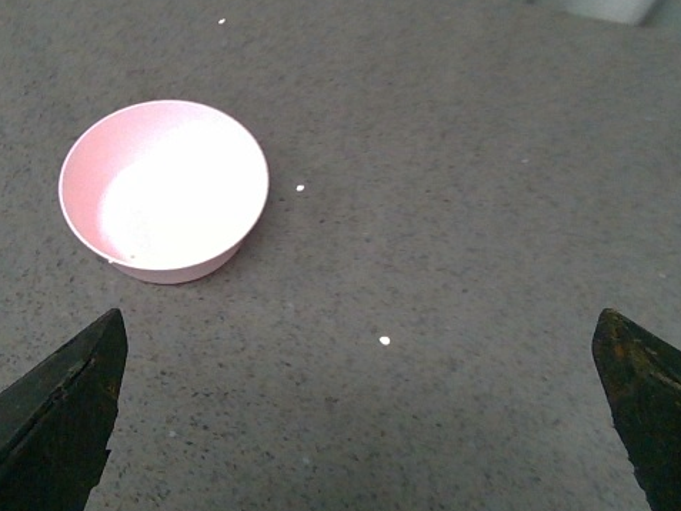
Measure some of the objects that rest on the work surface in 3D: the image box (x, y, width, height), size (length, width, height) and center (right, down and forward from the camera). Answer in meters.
1. pink bowl: [59, 100, 209, 184], [0.122, 0.114, 0.045], [-0.103, -0.036, 0.346] m

